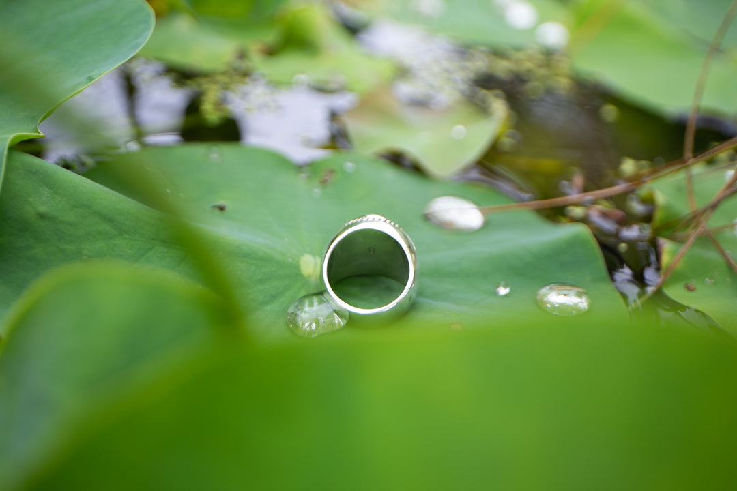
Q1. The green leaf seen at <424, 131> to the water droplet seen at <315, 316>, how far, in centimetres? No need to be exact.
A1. 10 centimetres.

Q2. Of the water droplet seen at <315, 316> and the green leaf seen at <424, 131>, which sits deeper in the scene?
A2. The green leaf.

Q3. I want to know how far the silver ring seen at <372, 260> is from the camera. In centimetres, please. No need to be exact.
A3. 14 centimetres.

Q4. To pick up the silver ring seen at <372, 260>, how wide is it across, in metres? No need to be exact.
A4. 0.02 metres.

